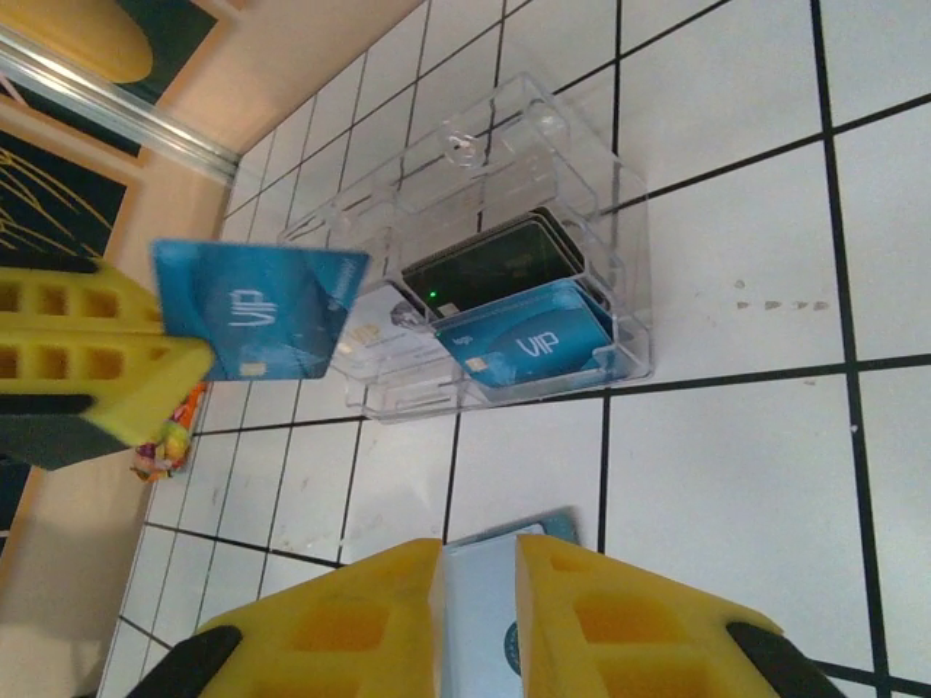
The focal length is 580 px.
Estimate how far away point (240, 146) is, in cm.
82.9
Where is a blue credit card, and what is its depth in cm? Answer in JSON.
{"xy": [269, 306], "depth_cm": 16.6}
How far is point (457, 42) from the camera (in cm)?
46.7
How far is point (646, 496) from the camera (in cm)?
24.3
